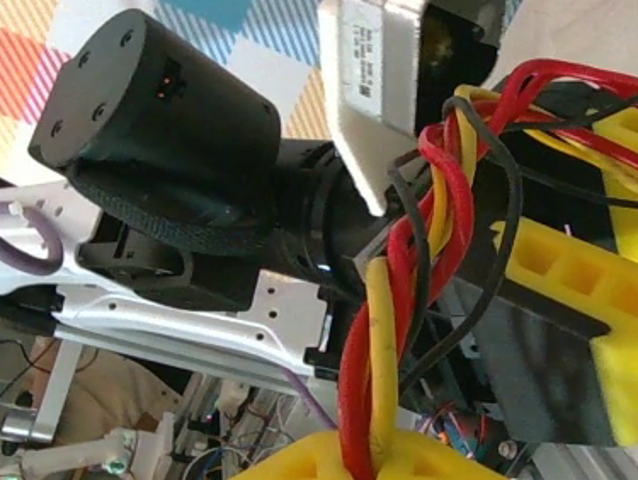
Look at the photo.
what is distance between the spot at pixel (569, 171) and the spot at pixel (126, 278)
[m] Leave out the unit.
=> 0.20
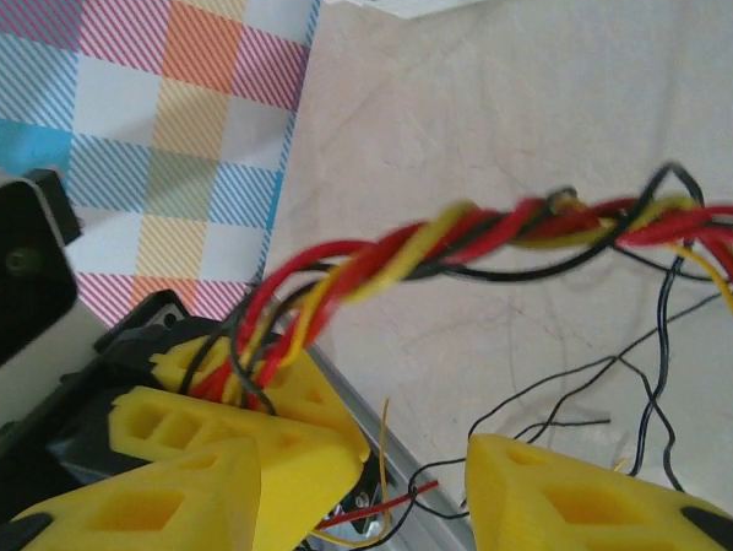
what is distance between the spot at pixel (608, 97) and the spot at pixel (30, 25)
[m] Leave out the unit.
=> 0.57
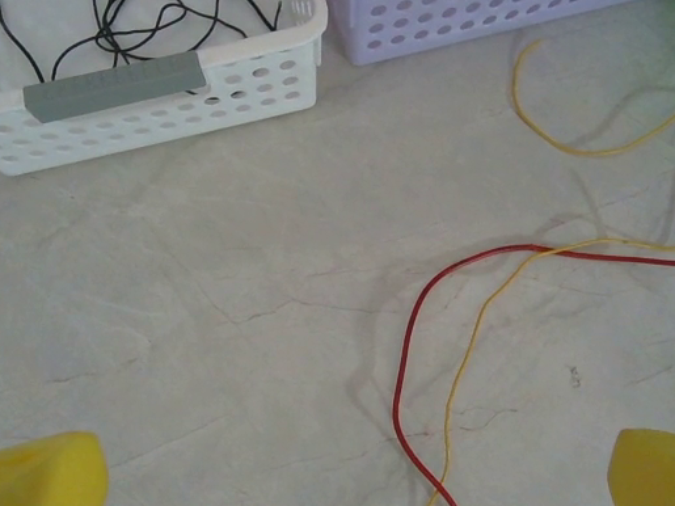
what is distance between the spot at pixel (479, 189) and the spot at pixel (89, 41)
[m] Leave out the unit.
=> 0.26
